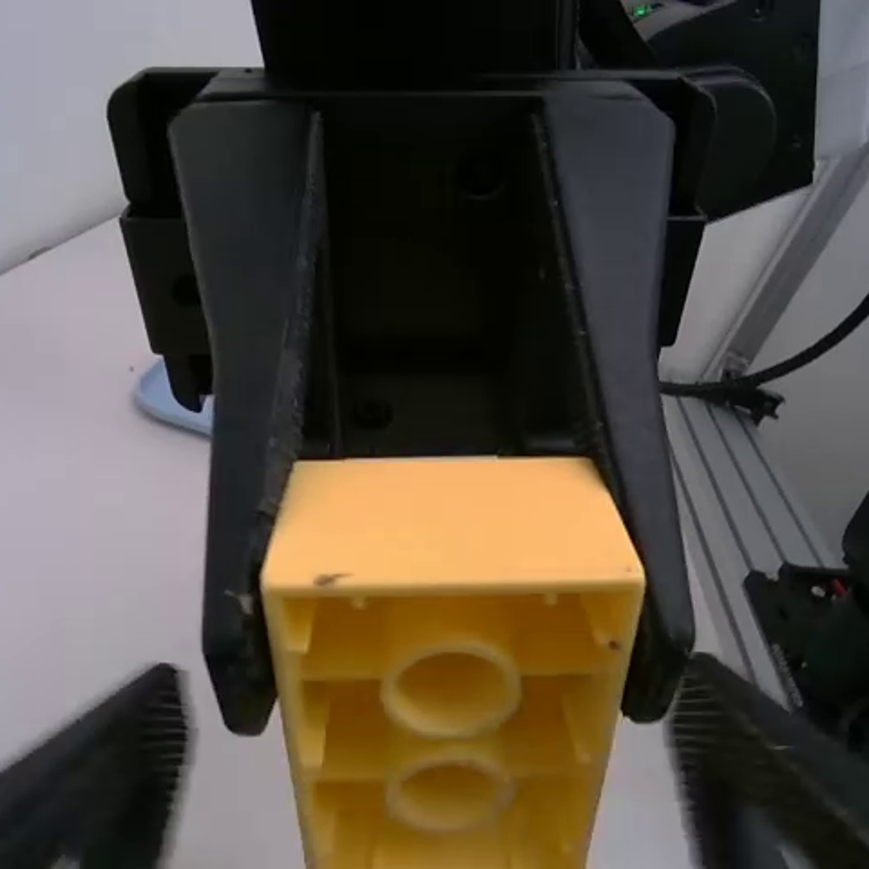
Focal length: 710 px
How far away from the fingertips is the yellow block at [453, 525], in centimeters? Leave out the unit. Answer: 4.0
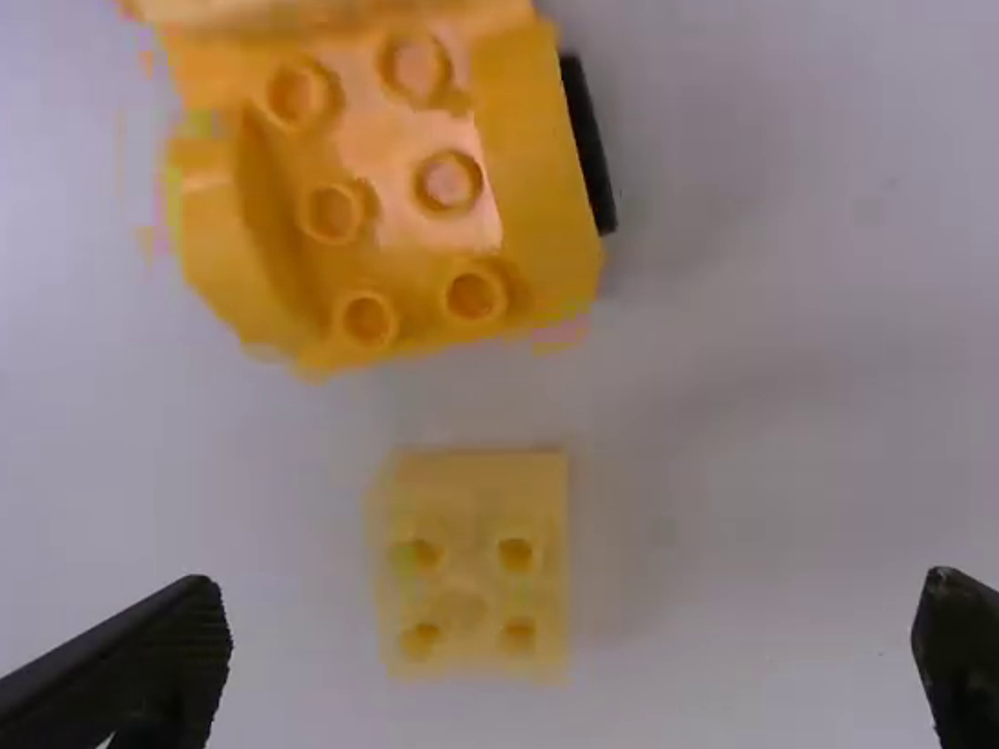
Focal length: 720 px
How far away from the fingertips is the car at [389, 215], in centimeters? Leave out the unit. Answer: 6.0
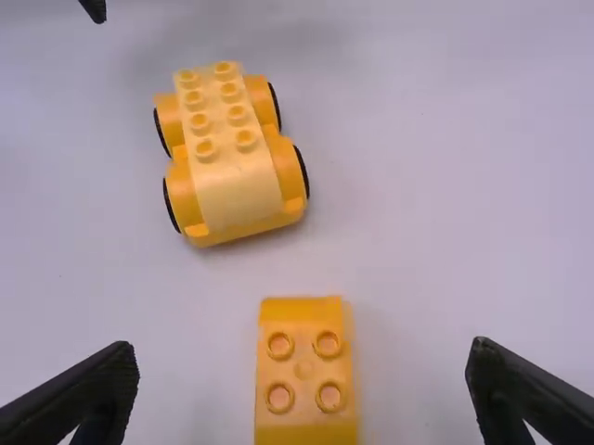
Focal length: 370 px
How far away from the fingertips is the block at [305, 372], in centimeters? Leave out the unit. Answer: 2.4
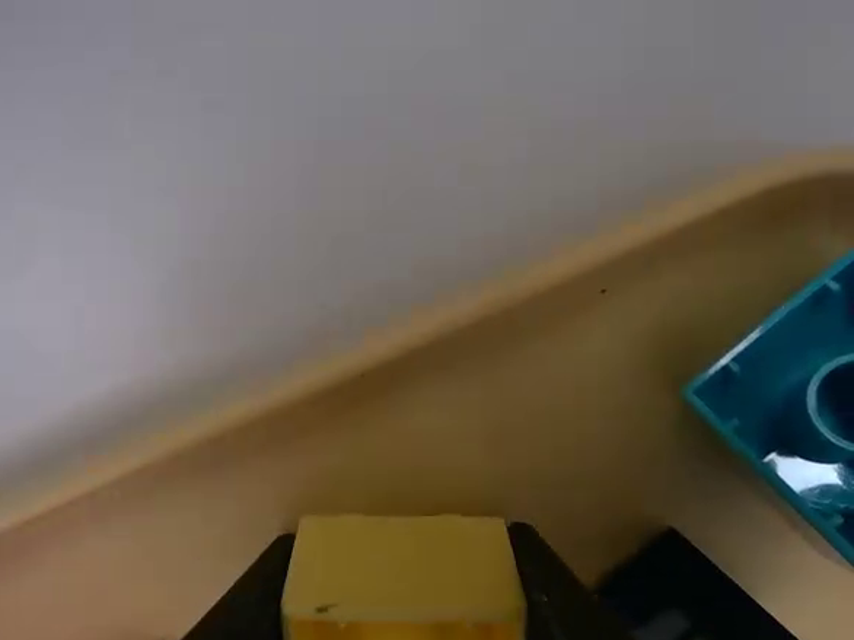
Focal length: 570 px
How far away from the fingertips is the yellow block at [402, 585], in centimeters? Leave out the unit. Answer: 1.8
